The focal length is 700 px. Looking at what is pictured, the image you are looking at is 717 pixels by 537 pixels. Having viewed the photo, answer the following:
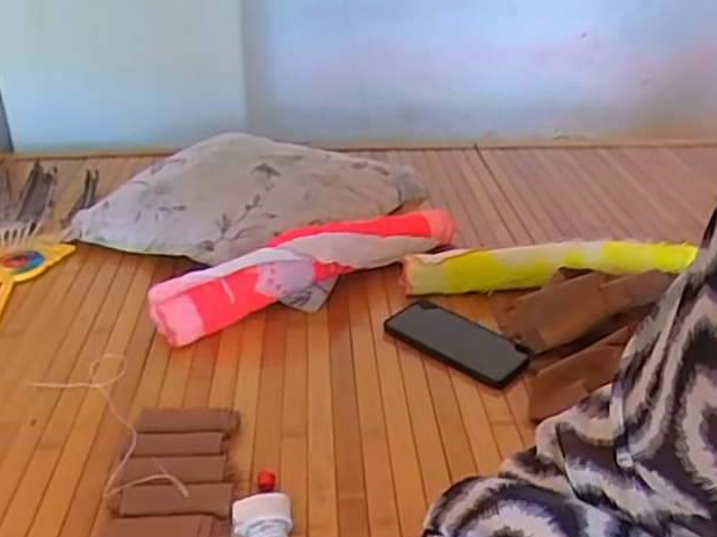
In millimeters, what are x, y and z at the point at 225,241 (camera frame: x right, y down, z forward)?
(-177, -36, 934)

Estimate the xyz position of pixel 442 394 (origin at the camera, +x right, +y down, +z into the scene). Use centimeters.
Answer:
(8.9, 13.4, 74.5)

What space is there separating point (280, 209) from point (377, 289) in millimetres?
176

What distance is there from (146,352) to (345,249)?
275mm

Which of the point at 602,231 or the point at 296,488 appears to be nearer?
the point at 296,488

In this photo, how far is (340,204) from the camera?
1042mm

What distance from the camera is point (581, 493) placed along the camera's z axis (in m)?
0.322

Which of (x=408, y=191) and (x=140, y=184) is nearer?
(x=140, y=184)

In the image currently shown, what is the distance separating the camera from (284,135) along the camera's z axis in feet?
6.810

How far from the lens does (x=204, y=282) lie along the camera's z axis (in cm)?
82.7

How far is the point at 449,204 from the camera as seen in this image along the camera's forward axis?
126.4cm

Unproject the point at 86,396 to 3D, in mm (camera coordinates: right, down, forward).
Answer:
(-286, 134, 738)

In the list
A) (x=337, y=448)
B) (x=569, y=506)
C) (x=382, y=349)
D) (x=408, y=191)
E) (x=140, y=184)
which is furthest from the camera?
(x=408, y=191)

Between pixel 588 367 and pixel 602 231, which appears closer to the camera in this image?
pixel 588 367

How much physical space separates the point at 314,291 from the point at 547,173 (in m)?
0.616

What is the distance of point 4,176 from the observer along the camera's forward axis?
1.139 m

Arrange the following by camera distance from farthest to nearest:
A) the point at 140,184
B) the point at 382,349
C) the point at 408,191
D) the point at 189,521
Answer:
the point at 408,191 → the point at 140,184 → the point at 382,349 → the point at 189,521

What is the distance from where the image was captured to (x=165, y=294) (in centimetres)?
82.0

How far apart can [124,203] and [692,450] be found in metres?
0.868

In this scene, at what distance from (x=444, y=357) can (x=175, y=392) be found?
0.993ft

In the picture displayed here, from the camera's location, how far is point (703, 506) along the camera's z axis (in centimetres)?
28.8

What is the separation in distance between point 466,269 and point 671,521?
0.612 metres

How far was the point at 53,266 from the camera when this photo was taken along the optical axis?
0.961 m
